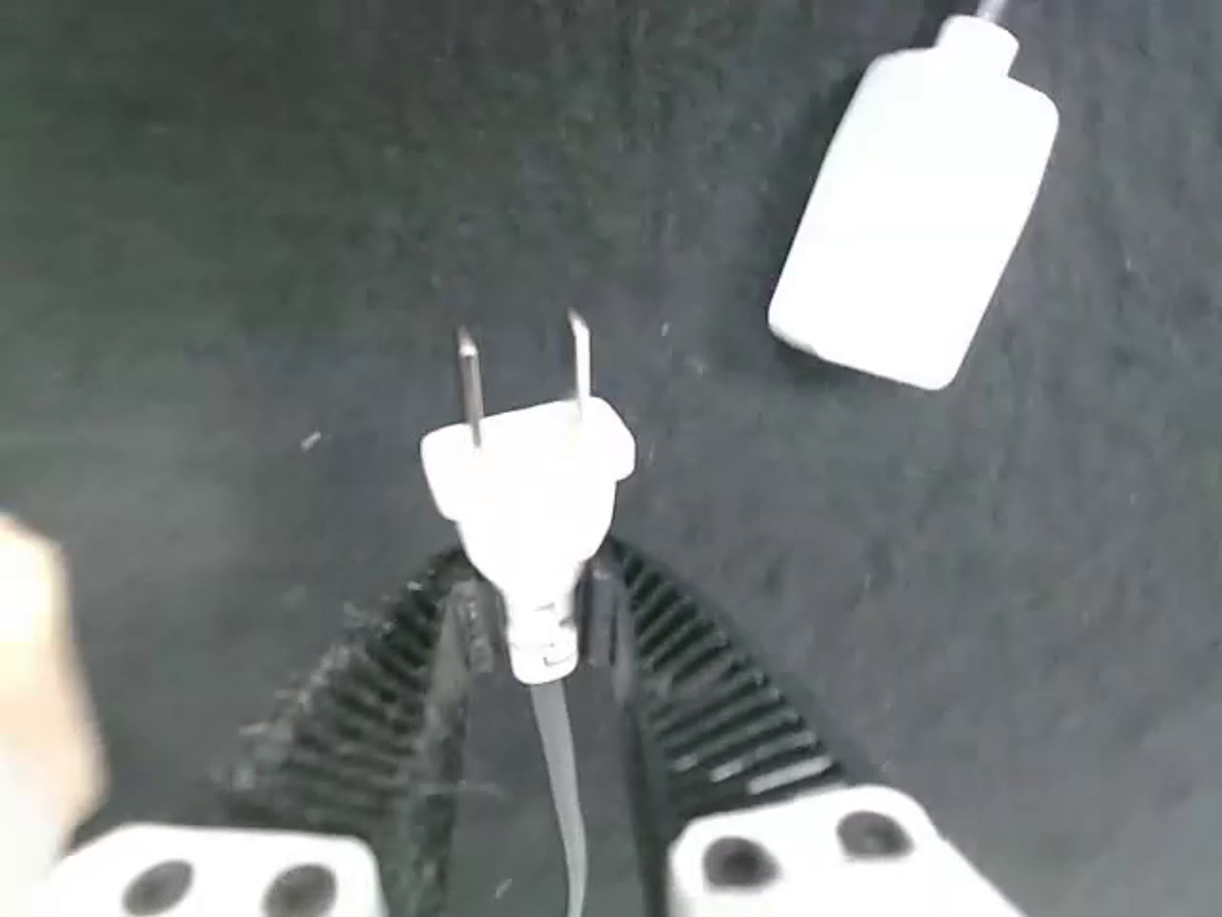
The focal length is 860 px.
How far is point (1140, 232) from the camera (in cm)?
17.4
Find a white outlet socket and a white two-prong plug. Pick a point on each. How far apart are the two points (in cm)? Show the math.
White outlet socket: pixel (915, 211), depth ≈ 13.6 cm
White two-prong plug: pixel (527, 480), depth ≈ 11.2 cm
Gap in the image plane ≈ 7.2 cm
Depth gap = 13.6 − 11.2 = 2.4 cm
Total distance = √(gap in the image plane² + depth gap²) = √(7.2² + 2.4²) = 7.6 cm
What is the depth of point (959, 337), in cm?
14.8
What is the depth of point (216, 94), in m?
0.119
